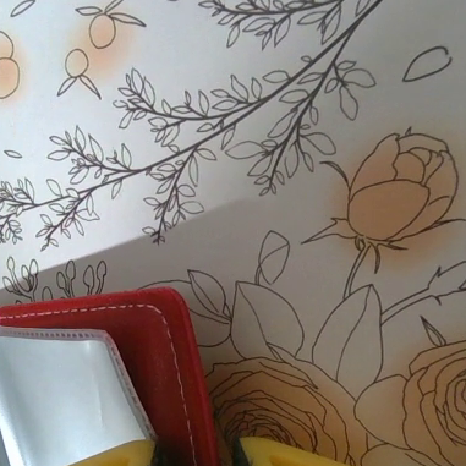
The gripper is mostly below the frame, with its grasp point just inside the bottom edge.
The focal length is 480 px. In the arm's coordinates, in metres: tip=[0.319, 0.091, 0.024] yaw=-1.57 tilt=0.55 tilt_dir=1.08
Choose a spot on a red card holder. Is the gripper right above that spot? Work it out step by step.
Red card holder: pixel (147, 322)
Spot straight below the gripper: (201, 458)
Error right in the picture ≈ -0.011 m
Error up in the picture ≈ 0.026 m
Picture right, in the arm's axes = (cos(yaw), sin(yaw)) = (cos(-1.57), sin(-1.57)) = (0.001, -1.000)
Picture up, in the arm's axes = (-sin(yaw), cos(yaw)) = (1.000, 0.001)
Move = error right × picture right + error up × picture up = -0.011 × (0.001, -1.000) + 0.026 × (1.000, 0.001) = (0.026, 0.011) m
Goal = tip + move = (0.319, 0.091) + (0.026, 0.011) = (0.345, 0.102) m
Length of the move = √(0.026² + 0.011²) = 0.028 m
Lined up (within 0.02 m)? 0.028 ≥ 0.02, so no
